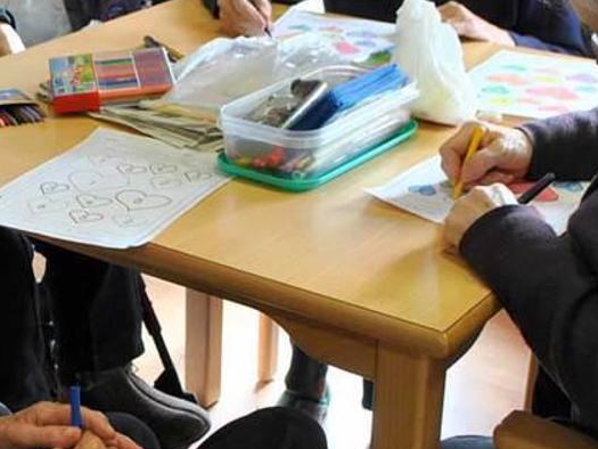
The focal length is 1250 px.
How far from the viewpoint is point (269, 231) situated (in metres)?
1.31

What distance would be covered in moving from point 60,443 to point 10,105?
1.89 feet

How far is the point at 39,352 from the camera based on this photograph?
1950mm

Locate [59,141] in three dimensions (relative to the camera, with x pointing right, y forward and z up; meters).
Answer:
(-0.30, 1.53, 0.10)

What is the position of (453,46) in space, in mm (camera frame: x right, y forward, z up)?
(205, 1715, 238)

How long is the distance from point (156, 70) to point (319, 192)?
414 mm

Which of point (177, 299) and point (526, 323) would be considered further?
point (177, 299)

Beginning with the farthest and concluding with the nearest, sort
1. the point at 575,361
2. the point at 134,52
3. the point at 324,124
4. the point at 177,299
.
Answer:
the point at 177,299
the point at 134,52
the point at 324,124
the point at 575,361

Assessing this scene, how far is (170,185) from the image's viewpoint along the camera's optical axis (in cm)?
141

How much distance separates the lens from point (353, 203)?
140cm

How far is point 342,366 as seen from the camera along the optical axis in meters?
1.22

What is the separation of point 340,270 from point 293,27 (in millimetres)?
923

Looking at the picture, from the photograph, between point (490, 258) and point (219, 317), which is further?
point (219, 317)

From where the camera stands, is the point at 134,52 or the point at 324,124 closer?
the point at 324,124

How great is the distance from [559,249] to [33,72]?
907mm

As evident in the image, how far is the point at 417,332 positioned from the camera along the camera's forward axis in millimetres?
1141

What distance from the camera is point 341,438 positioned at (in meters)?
2.38

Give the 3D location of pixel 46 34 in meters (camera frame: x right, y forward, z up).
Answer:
(-0.72, 3.54, 0.55)

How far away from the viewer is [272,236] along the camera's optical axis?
51.1 inches

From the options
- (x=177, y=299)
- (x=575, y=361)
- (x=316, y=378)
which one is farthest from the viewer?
(x=177, y=299)

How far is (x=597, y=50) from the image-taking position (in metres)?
1.37

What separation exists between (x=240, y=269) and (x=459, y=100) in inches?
21.3

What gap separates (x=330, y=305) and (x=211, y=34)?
0.97m
